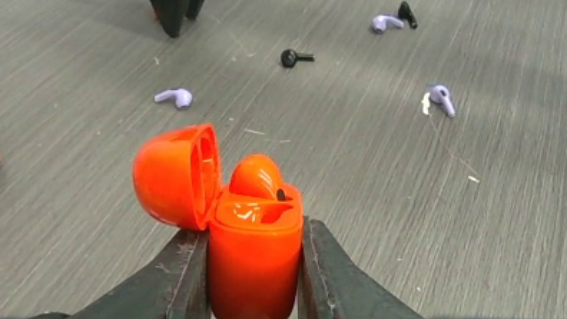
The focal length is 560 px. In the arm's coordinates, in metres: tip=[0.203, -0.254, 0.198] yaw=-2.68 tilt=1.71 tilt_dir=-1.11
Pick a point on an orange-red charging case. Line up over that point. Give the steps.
Orange-red charging case: pixel (249, 216)
Spot straight below the gripper: (249, 229)
Gap right in the picture ~ 0.001 m
Gap up in the picture ~ -0.013 m (measured in the arm's xy plane; from this camera angle, the point appears above the landing spot)
Picture right, in the arm's axes = (cos(yaw), sin(yaw)) = (cos(-2.68), sin(-2.68)) = (-0.895, -0.445)
Picture up, in the arm's axes = (-sin(yaw), cos(yaw)) = (0.445, -0.895)
Move = gap right * picture right + gap up * picture up = 0.001 * (-0.895, -0.445) + (-0.013) * (0.445, -0.895) = (-0.007, 0.011) m
Target = tip + move = (0.203, -0.254) + (-0.007, 0.011) = (0.196, -0.243) m
Distance to move = sqrt((-0.007)**2 + 0.011**2) = 0.013 m
Lined up before the move (within 0.02 m)? 0.013 < 0.02, so yes
